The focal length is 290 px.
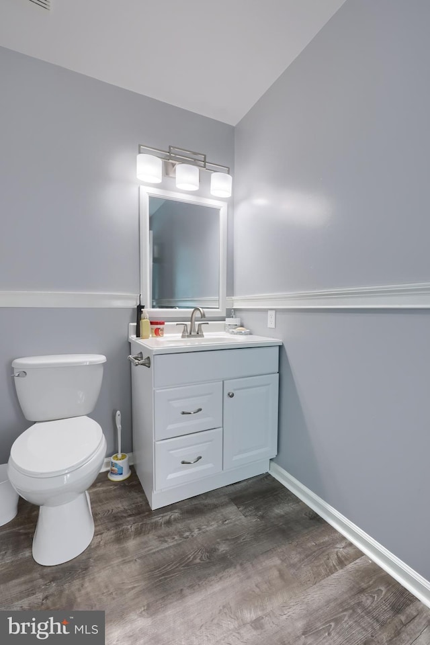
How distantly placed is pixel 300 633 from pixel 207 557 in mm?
407

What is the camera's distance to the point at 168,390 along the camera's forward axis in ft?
4.62

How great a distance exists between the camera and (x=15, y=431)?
62.6 inches

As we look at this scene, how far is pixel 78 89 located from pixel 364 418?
226 cm

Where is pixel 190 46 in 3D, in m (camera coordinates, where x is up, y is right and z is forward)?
(1.44, -0.13, 1.53)

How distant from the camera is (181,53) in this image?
1567mm

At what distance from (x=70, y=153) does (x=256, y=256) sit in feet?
4.07

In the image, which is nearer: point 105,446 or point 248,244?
point 105,446

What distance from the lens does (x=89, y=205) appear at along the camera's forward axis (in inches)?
67.1

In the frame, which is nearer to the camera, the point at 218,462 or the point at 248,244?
the point at 218,462

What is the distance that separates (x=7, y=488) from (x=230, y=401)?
1.15m

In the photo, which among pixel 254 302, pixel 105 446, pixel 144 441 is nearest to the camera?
pixel 105 446

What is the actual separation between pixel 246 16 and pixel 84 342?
1.83m

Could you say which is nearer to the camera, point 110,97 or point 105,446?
point 105,446

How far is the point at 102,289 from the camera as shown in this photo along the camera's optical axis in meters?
1.76

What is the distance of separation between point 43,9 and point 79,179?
69 centimetres

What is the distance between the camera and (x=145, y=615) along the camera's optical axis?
977 mm

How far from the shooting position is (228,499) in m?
1.56

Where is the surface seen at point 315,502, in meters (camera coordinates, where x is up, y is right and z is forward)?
(-0.91, 0.51, 1.49)

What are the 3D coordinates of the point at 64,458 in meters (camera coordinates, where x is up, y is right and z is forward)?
(-0.52, -0.58, 1.13)

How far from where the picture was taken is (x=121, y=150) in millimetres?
1783

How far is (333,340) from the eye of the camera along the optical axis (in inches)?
54.6

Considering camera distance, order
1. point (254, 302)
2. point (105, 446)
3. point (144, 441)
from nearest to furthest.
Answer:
point (105, 446)
point (144, 441)
point (254, 302)
